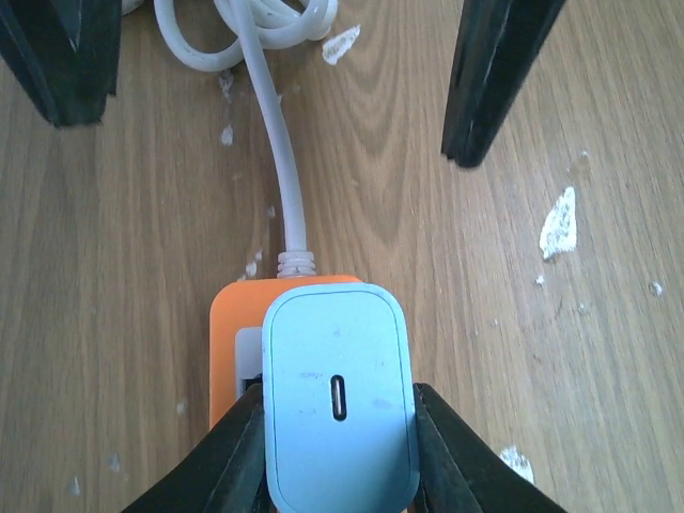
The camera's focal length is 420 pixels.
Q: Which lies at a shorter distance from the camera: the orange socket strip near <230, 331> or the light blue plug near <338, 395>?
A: The light blue plug
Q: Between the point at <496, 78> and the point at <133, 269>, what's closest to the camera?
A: The point at <496, 78>
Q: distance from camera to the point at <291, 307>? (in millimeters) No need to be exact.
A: 81 mm
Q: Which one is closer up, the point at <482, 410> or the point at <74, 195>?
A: The point at <482, 410>
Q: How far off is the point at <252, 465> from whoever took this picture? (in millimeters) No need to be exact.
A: 70 mm
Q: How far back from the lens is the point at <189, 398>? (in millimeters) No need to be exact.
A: 148 mm
